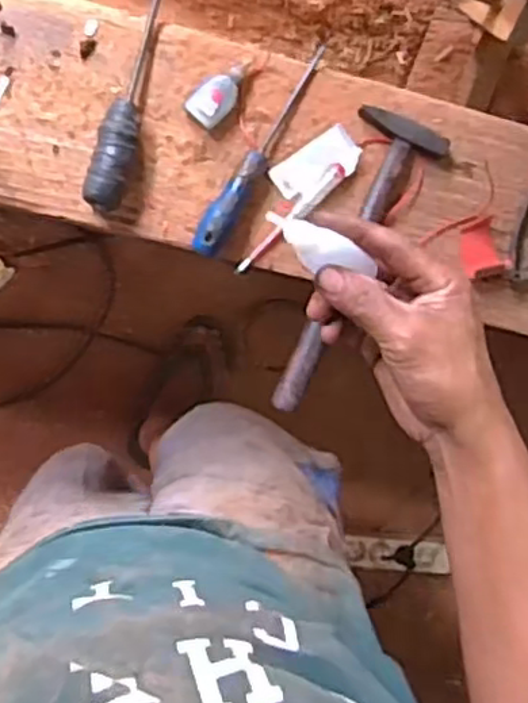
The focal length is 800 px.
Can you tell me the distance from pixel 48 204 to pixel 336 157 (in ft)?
0.86

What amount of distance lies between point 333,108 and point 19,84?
11.17 inches

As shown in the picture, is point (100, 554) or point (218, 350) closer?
point (100, 554)

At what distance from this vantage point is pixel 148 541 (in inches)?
24.22

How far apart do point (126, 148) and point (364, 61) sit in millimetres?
374

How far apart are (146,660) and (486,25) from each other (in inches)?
28.36

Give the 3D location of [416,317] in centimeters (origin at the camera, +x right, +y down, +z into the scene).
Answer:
(8.7, -2.0, 45.5)

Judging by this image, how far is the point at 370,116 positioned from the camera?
73.0cm

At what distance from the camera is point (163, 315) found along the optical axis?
142.4cm

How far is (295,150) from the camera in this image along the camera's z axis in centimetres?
73.0

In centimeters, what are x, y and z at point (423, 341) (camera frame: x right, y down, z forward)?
(9.0, -0.6, 45.2)

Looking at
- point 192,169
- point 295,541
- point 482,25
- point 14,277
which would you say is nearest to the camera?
point 295,541

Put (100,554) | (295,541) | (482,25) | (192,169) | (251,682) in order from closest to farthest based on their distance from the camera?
(251,682) < (100,554) < (295,541) < (192,169) < (482,25)

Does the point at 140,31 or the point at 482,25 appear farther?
the point at 482,25

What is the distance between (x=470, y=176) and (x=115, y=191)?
33.0 cm

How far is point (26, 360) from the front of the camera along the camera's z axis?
140.4 centimetres

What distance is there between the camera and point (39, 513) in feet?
2.57

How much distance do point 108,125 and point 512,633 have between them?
509 millimetres

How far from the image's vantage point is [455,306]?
46.6cm

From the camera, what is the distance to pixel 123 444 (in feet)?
4.61

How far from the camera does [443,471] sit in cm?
48.5

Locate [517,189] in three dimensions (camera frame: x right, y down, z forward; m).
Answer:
(0.242, -0.154, 0.741)

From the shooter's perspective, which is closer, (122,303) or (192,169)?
(192,169)
